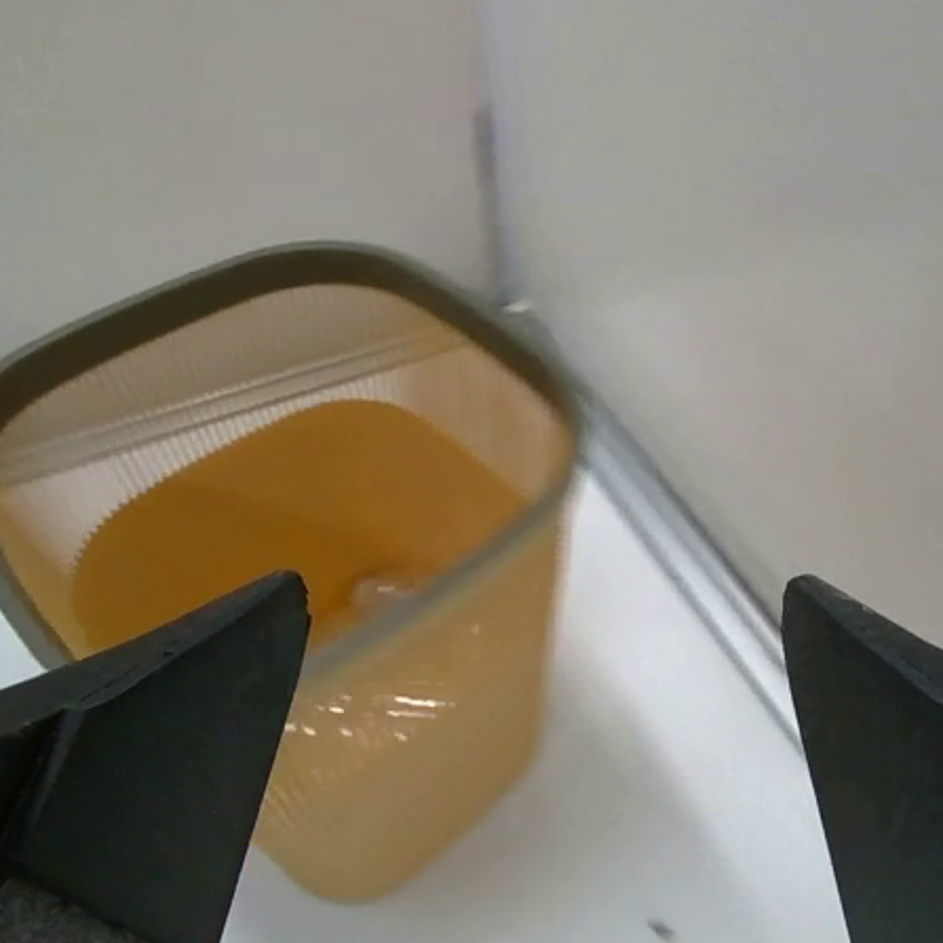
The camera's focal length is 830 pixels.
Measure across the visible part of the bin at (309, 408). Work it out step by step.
Physical size ≈ 33.2 cm
Edges: (77, 323), (539, 720)
Apparent size = sqrt((539 - 77)^2 + (720 - 323)^2) = 609 px
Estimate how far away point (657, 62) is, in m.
0.54
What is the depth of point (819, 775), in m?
0.13
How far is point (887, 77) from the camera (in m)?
0.38
